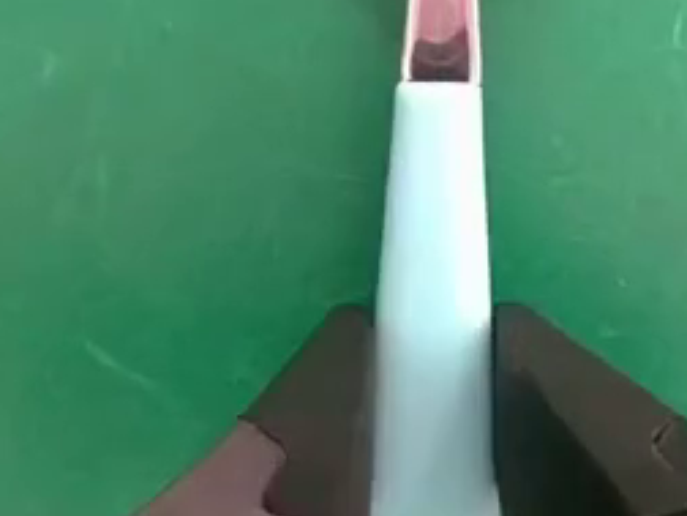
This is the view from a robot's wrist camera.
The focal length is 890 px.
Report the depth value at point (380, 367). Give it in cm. 9.6
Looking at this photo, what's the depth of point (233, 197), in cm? 10.1
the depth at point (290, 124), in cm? 10.0
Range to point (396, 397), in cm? 9.5
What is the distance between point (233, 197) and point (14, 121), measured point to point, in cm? 2.7
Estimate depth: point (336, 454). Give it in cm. 7.0
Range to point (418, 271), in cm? 9.4
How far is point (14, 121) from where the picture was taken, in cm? 10.3
